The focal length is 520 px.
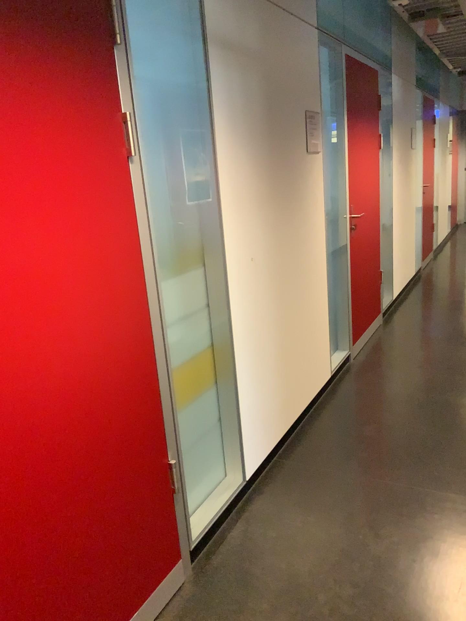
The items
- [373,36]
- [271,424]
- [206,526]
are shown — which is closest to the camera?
[206,526]

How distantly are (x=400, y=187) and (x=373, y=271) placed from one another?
3.82 feet

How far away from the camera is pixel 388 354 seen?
3.89 m

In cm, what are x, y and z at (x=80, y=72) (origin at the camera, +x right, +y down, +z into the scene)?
(-40, -60, 135)

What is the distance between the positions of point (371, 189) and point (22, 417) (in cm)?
335

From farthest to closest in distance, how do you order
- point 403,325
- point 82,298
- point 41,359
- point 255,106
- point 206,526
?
point 403,325
point 255,106
point 206,526
point 82,298
point 41,359

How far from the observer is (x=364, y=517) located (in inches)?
83.9

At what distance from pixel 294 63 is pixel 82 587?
2418 mm

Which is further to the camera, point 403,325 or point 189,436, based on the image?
point 403,325

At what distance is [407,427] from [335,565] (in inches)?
44.1

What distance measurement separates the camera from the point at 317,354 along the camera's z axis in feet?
10.3

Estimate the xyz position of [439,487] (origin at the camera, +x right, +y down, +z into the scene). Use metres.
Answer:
(0.91, 0.81, 2.27)

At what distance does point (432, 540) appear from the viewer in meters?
1.97

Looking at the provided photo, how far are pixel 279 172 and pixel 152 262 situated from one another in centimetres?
111

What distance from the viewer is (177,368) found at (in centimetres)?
200

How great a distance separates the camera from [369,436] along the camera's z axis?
275 cm

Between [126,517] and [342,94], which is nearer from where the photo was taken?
[126,517]

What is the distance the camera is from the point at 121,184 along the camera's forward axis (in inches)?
59.8

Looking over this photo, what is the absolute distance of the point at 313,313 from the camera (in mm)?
3031

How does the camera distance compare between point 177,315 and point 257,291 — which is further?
point 257,291

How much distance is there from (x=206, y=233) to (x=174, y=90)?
54 cm

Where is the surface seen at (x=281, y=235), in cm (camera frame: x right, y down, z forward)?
(25, -34, 257)

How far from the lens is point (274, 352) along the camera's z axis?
8.41ft
